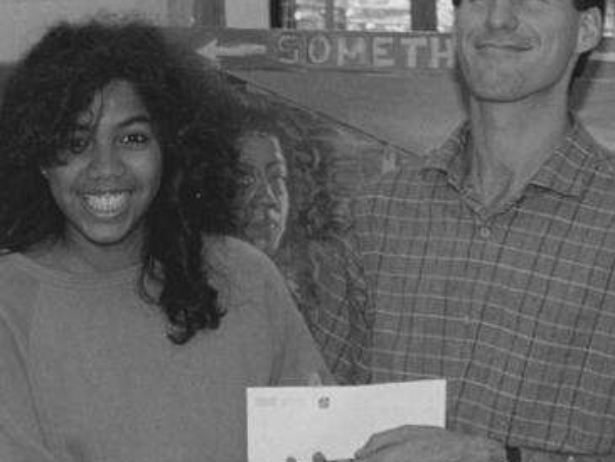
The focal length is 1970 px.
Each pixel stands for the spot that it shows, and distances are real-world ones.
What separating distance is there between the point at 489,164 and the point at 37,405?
63 cm

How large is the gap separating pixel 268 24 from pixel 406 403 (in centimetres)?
365

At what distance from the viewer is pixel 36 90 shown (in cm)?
241

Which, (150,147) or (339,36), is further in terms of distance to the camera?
(339,36)

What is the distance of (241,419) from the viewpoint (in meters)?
2.35

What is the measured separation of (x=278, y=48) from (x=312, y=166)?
0.86 feet

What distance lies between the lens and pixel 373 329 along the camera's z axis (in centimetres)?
245

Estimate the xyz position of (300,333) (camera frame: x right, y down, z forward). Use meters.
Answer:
(-0.01, 0.13, 2.45)

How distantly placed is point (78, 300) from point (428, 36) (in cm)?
189

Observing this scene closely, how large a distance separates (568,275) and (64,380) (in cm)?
60

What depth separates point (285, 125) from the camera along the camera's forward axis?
13.7 ft

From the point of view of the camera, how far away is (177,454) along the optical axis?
231 cm

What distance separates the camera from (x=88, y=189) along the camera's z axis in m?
2.37

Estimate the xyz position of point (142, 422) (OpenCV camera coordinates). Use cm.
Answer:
(-19, 22, 230)

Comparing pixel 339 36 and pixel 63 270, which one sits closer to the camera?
pixel 63 270

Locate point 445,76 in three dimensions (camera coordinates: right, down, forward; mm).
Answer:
(285, -318, 4057)

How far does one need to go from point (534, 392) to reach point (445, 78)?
5.94ft

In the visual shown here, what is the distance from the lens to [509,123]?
242 centimetres

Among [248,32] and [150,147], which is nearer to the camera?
[150,147]

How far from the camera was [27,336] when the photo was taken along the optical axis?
2.30 metres

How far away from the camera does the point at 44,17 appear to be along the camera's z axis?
5.01 metres
